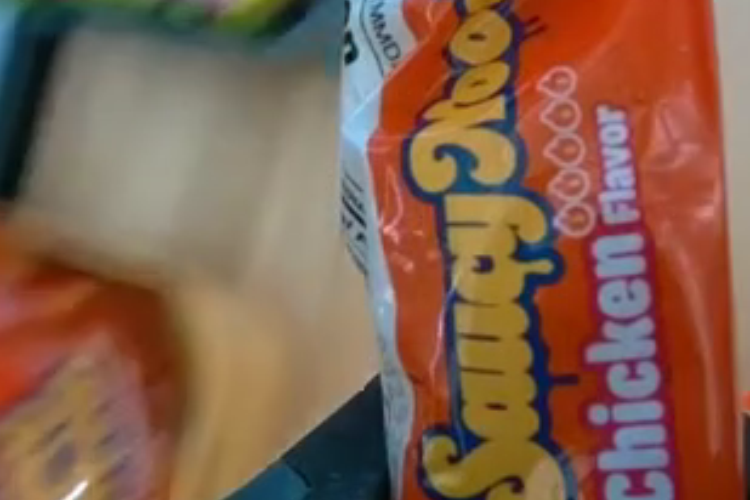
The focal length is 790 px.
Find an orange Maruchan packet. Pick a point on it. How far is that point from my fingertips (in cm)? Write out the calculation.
Where the fingertips would meet: at (521, 389), depth ≈ 11.0 cm
Orange Maruchan packet: at (535, 219), depth ≈ 6.8 cm
Forward = object depth - fingertip depth = 6.8 - 11.0 = -4.2 cm
Right of the fingertips ≈ -0.3 cm
Down from the fingertips ≈ -2.2 cm
Total distance = √(forward² + right² + down²) = √((-4.2)² + (-0.3)² + (-2.2)²) = 4.8 cm
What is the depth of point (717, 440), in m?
0.065
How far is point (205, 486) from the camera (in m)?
0.294
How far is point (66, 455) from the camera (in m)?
0.306
